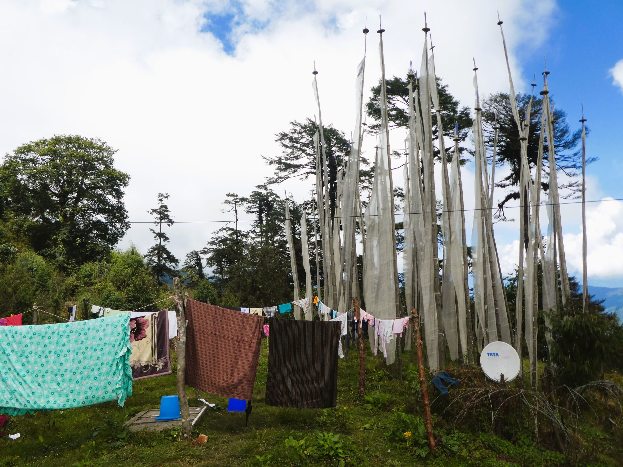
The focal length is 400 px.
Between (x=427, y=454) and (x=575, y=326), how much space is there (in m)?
2.73

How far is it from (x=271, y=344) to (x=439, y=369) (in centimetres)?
329

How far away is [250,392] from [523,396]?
11.3 feet

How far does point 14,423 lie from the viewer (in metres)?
5.45

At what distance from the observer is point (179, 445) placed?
4656 mm

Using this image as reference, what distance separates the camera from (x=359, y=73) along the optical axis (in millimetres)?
9008

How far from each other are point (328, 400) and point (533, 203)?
542 cm

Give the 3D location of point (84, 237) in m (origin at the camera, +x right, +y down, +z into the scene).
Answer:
(-10.05, 0.20, 17.94)

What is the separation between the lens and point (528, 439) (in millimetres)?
5340

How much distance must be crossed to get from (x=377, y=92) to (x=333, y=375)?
11.8 metres

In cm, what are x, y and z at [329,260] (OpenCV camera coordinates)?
(49, 73, 1088)

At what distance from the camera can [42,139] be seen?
17156 mm

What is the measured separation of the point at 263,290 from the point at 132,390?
831 cm

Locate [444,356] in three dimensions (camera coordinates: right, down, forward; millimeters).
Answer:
(2537, 2343, 7695)

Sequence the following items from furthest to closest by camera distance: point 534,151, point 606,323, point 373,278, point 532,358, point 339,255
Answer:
1. point 534,151
2. point 339,255
3. point 373,278
4. point 532,358
5. point 606,323

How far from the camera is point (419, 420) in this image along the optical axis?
18.0ft

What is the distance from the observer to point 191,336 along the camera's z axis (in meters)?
5.12

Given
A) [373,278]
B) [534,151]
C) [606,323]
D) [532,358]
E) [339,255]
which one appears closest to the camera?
[606,323]

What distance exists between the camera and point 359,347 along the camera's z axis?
7312mm

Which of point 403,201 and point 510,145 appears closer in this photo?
point 403,201

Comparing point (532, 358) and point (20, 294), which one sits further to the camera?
point (20, 294)

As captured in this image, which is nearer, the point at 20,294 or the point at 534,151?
the point at 20,294

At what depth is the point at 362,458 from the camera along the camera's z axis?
4.70 metres
